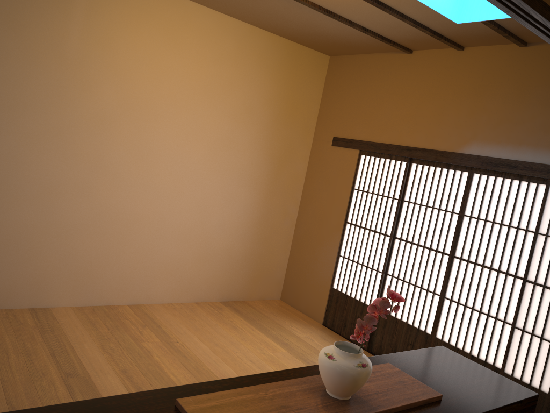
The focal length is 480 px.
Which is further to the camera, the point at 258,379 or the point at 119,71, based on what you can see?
the point at 119,71

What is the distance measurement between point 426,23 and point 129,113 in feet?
9.01

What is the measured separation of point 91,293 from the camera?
4.55 metres

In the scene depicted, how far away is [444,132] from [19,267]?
3989 millimetres

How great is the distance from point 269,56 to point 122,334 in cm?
320

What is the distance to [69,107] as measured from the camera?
414cm

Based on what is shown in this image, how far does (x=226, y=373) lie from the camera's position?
12.4 ft

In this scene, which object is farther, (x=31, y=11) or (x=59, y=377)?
(x=31, y=11)

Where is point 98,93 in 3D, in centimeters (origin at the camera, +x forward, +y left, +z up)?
(426, 158, 89)

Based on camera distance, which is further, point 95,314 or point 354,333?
point 95,314

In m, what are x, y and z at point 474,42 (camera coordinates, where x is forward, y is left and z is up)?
(4.14, -1.74, 1.31)

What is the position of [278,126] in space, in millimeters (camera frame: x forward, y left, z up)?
(5501, -40, 769)

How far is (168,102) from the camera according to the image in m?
4.66

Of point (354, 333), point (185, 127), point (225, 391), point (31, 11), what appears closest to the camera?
point (225, 391)

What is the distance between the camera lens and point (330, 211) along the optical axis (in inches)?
215

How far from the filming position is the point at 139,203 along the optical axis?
4672 millimetres

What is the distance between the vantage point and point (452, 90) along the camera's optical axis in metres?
4.39

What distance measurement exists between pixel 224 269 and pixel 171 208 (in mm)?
1016

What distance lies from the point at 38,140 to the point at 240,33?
89.0 inches

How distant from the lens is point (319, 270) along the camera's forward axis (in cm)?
550

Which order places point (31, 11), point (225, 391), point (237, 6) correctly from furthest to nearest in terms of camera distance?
1. point (237, 6)
2. point (31, 11)
3. point (225, 391)

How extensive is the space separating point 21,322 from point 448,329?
4949 millimetres

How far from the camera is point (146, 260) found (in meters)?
4.83
